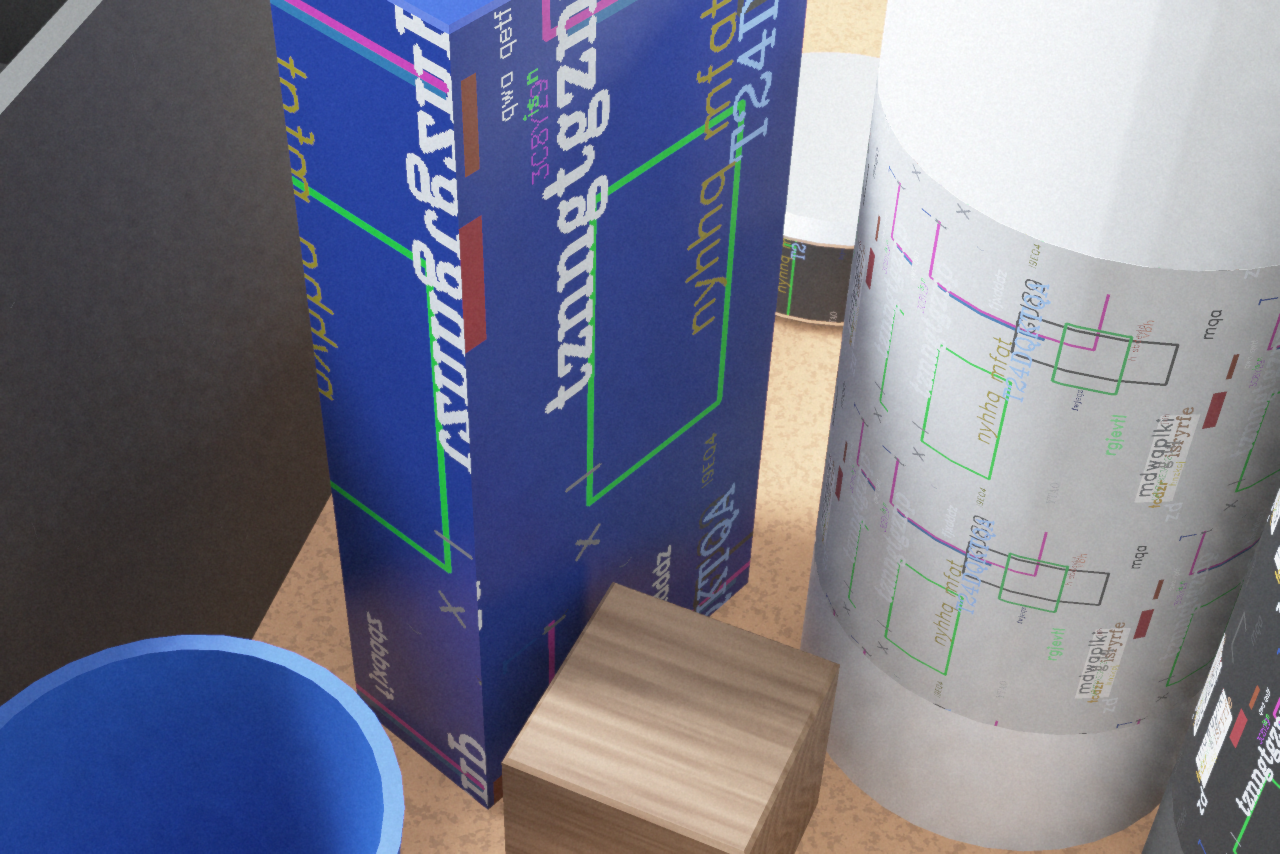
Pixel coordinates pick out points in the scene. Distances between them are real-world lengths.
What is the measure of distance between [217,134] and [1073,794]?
209 millimetres

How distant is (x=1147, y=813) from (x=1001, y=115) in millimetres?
182

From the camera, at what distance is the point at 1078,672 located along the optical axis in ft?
1.15

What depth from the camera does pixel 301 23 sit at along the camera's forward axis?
0.29 metres

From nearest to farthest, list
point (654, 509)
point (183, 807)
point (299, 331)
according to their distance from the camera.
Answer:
point (183, 807) < point (654, 509) < point (299, 331)

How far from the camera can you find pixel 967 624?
13.76 inches

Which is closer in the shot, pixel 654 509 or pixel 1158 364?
pixel 1158 364

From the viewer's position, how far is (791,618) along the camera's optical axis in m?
0.43

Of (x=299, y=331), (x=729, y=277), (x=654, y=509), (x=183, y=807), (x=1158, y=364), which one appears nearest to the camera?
(x=1158, y=364)

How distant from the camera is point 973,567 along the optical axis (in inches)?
13.35

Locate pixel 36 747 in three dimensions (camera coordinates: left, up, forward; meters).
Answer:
(0.095, -0.050, 0.301)

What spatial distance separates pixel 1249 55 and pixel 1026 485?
8.9 centimetres

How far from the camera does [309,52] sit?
0.952ft

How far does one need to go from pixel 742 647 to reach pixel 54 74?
0.16 m

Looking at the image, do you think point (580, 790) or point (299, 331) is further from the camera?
point (299, 331)

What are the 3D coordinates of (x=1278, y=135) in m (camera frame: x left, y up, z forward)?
(-0.089, 0.041, 0.267)

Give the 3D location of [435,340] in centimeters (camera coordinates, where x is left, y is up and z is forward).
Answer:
(3.3, 1.4, 30.9)

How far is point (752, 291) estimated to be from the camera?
37.1 cm

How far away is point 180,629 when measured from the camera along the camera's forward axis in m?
0.39

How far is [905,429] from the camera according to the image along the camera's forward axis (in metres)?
0.33

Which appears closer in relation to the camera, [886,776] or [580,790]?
[580,790]

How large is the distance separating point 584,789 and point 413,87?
13.4 cm

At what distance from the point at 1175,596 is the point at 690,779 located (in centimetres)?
9.3
